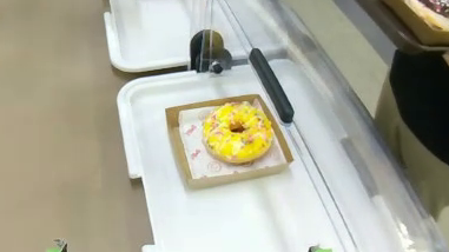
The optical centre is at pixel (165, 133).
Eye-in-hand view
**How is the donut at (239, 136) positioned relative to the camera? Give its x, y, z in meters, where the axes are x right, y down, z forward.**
0.097, 0.001, 0.555

